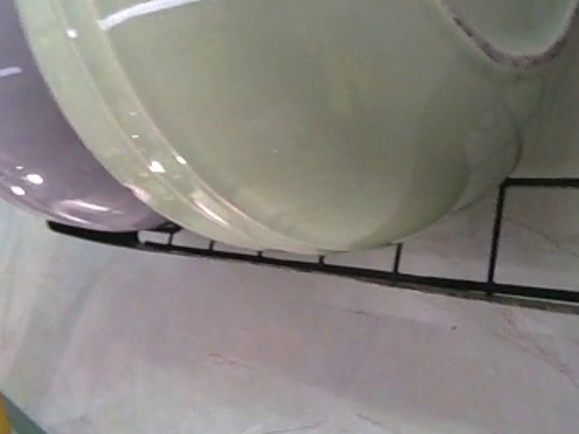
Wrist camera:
Ranking the spot at 28,372 and the spot at 302,80 by depth, the farther comes out as the spot at 28,372.
The scene depth at the spot at 456,122 is 13.3 centimeters.
From the lens, the spot at 274,84 is about 12.0 centimeters away.
From the lens, the spot at 124,240 is about 40.4 centimeters away.
Relative to the camera, the spot at 408,256 sits at a depth of 24.8 centimeters.
The spot at 94,132 has a depth from the camera of 13.2 centimeters.
